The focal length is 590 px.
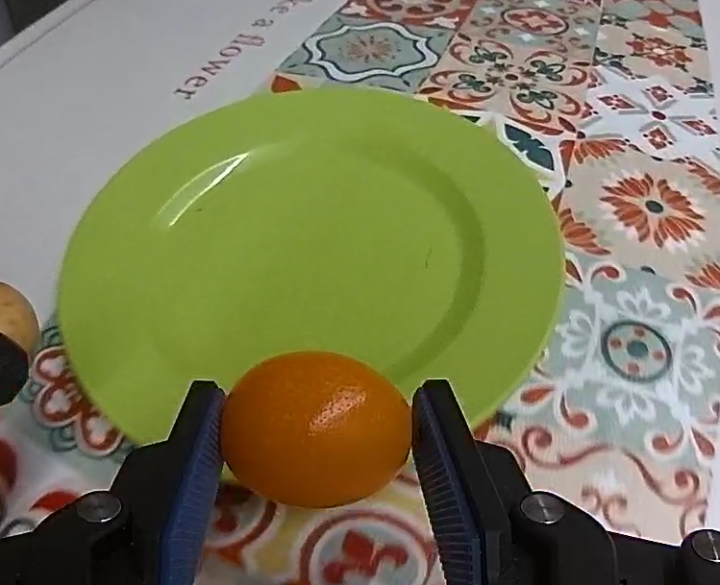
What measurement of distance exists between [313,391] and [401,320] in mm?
121

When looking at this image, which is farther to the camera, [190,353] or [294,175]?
[294,175]

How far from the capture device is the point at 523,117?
0.322m

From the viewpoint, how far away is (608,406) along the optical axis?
211 mm

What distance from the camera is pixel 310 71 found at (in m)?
0.362

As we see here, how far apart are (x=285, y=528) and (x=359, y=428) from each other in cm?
9.4

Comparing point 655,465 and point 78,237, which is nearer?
point 655,465

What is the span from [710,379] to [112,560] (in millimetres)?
227

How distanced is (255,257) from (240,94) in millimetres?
145

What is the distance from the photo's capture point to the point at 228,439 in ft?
0.388

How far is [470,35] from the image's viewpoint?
0.385 meters

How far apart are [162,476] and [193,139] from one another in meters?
0.237

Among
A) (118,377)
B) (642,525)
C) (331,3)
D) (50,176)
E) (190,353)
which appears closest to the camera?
(642,525)

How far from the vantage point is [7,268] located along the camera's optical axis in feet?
0.883

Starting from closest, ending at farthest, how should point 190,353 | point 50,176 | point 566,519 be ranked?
point 566,519 < point 190,353 < point 50,176

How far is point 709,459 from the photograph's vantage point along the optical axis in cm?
19.3

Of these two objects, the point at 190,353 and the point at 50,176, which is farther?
the point at 50,176

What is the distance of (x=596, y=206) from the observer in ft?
0.904

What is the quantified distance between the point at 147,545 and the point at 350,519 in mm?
126

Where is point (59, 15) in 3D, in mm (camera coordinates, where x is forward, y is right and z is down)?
(466, -285, -259)

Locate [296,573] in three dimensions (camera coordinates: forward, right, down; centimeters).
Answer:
(17.9, -1.9, 9.3)

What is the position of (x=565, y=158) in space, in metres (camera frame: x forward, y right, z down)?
(0.298, 0.111, -0.069)

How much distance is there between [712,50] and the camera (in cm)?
37.4
